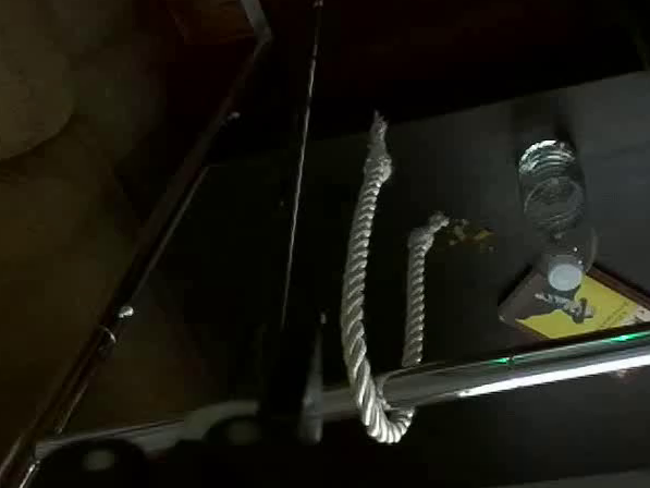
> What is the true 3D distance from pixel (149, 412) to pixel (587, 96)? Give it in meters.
0.66 m
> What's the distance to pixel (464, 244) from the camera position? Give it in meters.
0.86 m
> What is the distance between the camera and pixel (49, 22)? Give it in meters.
0.93 m
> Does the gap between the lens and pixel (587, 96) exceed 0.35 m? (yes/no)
yes
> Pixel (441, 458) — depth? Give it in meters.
1.05 m
